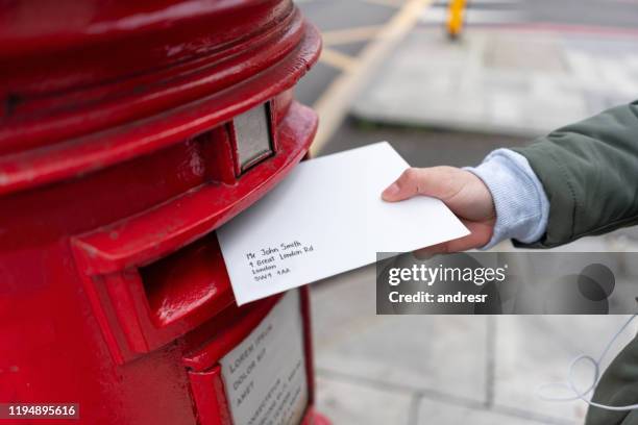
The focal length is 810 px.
Q: Depth reading at the metal postbox plate located at (252, 135)? Round it.
A: 0.64m.
Q: Give the true size of the white envelope along its longest axis. Round it.
A: 0.19m.
Q: depth of the white envelope
Round it.
A: 0.70m.
Q: What's the range from the camera to the blue shirt cuff? Round it.
A: 0.78m.
